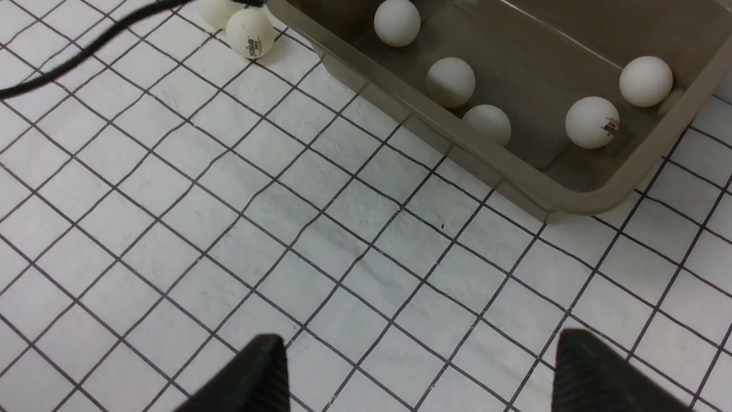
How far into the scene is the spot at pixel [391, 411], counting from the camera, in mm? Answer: It's roughly 411 mm from the lens.
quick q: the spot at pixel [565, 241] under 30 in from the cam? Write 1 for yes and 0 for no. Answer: 1
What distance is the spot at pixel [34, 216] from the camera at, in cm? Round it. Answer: About 49 cm.
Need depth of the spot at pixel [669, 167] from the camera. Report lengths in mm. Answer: 487 mm, roughly.
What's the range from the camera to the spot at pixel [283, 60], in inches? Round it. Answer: About 22 in from the camera.
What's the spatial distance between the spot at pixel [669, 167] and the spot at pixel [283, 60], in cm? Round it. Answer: Around 33 cm.
